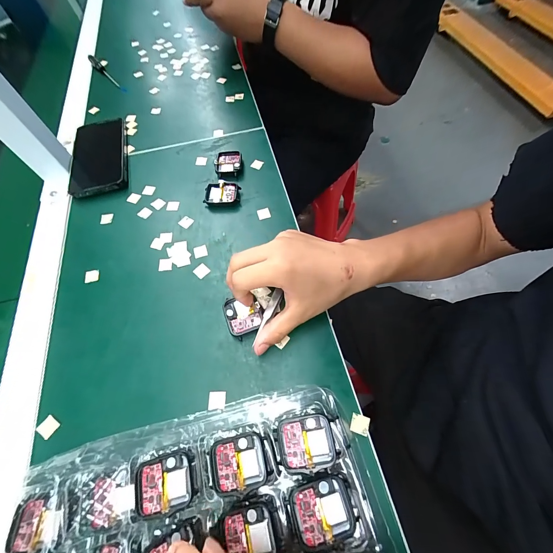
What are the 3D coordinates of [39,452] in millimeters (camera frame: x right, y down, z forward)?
(-212, 157, 246)

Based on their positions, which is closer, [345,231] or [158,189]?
[158,189]

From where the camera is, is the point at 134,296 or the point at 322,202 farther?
the point at 322,202

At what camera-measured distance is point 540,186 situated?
314mm

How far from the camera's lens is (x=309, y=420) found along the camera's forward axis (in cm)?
22.2

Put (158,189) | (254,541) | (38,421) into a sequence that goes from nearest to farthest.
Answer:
(254,541), (38,421), (158,189)

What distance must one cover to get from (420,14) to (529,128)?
1.55 metres

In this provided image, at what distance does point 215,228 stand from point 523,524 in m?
0.46

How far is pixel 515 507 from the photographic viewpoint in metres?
0.29

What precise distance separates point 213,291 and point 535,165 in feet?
1.29

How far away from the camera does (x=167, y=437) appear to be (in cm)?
22.5

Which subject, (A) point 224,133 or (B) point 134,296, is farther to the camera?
(A) point 224,133

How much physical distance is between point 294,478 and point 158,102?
0.58m

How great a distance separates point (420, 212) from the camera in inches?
57.48

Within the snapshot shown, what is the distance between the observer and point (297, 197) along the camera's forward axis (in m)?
0.71

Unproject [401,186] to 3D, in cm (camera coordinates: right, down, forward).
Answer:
(64.1, -46.4, 141.1)

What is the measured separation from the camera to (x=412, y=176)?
1427 millimetres

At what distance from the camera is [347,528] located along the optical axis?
19.7 cm

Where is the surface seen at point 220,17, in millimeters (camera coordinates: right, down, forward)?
(-97, -448, 474)

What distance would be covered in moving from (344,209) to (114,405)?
3.787ft

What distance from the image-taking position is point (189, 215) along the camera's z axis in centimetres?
36.5

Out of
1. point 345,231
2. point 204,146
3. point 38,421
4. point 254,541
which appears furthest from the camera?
point 345,231

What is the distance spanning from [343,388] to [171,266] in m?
0.23
